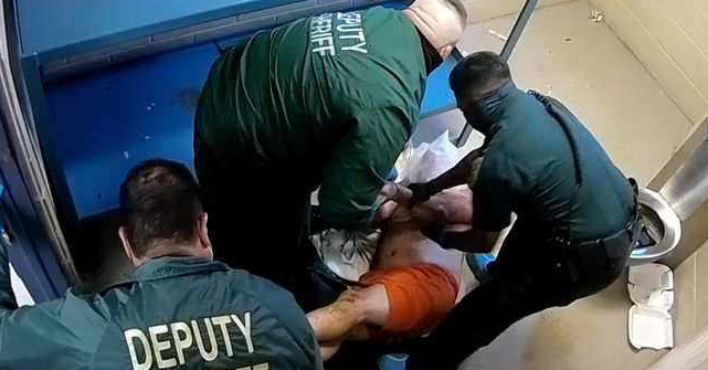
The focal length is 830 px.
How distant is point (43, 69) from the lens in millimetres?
2190

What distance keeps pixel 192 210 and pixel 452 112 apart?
1.42 metres

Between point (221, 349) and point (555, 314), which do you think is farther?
point (555, 314)

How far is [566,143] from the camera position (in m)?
1.87

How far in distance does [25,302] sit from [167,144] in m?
0.55

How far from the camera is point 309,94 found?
5.90ft

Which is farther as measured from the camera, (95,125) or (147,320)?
(95,125)

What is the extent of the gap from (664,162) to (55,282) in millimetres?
2024

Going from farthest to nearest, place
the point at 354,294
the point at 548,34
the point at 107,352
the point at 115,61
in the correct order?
1. the point at 548,34
2. the point at 115,61
3. the point at 354,294
4. the point at 107,352

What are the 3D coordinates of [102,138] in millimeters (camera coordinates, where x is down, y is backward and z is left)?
(-123, -2201, 668)

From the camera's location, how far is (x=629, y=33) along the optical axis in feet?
10.4

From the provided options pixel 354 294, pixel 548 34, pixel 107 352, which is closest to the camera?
pixel 107 352

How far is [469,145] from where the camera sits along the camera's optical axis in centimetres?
277

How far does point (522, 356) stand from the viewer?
2.40m

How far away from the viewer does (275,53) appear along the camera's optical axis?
6.10ft

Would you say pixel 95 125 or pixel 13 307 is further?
pixel 95 125

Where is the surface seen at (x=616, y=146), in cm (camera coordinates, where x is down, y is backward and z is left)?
(-13, -290, -92)

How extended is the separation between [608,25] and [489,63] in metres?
1.49

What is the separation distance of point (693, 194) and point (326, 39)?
125cm

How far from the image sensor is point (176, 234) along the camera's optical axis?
155 cm

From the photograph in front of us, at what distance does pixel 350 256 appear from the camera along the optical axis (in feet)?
7.44

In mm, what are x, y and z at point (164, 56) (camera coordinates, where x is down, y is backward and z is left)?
(-372, -2413, 552)

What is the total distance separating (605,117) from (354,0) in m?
1.02
